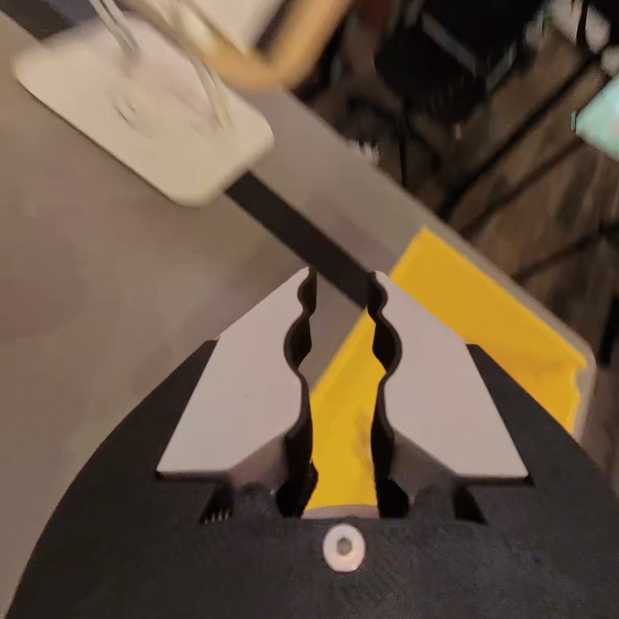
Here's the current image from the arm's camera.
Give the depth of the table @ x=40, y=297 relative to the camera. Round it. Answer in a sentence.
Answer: The table @ x=40, y=297 sits 33 centimetres from the camera.
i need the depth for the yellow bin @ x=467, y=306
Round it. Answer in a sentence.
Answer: The yellow bin @ x=467, y=306 appears at a camera distance of 36 centimetres.
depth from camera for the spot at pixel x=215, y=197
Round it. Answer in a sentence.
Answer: The spot at pixel x=215, y=197 has a depth from the camera of 41 centimetres.
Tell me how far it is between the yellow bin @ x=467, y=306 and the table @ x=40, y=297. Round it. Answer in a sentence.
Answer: The direct distance between the yellow bin @ x=467, y=306 and the table @ x=40, y=297 works out to 41 centimetres.
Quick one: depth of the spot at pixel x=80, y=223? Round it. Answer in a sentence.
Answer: The camera sees the spot at pixel x=80, y=223 at a depth of 36 centimetres.
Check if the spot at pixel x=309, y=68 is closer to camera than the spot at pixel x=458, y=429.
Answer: Nope
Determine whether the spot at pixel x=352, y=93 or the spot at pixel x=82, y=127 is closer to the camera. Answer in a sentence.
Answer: Comparing how far the spot at pixel x=352, y=93 and the spot at pixel x=82, y=127 are from the camera, the nearer is the spot at pixel x=82, y=127.
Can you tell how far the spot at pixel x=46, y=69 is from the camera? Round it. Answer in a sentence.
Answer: The z-distance from the camera to the spot at pixel x=46, y=69 is 40 centimetres.
